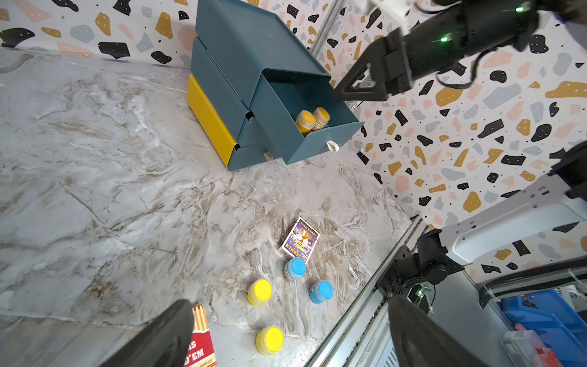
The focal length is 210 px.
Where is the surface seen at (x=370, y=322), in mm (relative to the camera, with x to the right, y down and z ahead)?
(167, 256, 428)

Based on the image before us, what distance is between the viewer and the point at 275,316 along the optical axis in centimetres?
34.2

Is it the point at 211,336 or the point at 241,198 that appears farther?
the point at 241,198

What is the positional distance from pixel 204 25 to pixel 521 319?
1.112m

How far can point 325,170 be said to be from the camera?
62.9 centimetres

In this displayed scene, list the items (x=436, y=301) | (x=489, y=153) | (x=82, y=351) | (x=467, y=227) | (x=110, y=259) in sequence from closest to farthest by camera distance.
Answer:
(x=82, y=351) < (x=110, y=259) < (x=467, y=227) < (x=436, y=301) < (x=489, y=153)

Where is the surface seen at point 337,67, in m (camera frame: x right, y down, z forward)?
(0.183, -0.448, 0.795)

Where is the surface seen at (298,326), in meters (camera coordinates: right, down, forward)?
(0.014, 0.219, 0.353)

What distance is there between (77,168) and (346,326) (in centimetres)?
52.3

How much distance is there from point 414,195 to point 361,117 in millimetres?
335

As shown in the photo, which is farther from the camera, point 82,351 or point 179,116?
point 179,116

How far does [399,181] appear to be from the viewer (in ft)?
2.546

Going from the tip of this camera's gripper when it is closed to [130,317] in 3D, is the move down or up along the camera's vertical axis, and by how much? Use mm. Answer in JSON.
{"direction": "down", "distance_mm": 100}

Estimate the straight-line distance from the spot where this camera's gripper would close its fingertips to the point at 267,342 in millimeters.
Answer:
251

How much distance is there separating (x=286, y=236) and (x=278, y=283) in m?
0.091

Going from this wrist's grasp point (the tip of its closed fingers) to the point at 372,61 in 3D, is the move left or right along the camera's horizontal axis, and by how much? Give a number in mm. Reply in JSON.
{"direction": "right", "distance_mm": 103}

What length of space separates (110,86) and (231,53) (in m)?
0.287

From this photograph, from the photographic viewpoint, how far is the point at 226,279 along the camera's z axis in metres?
0.336

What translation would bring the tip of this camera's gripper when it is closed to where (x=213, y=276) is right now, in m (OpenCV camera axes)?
(-0.124, 0.079, 0.235)

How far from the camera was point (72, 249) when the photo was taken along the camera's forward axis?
26.6 cm

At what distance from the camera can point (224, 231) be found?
37.7cm

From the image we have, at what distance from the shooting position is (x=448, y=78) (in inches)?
23.51

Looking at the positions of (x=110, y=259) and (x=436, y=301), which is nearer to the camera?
(x=110, y=259)

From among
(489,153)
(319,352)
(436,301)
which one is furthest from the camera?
(489,153)

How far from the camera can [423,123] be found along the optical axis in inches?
26.48

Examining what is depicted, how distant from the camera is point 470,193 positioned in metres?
0.643

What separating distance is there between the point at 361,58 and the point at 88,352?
0.458m
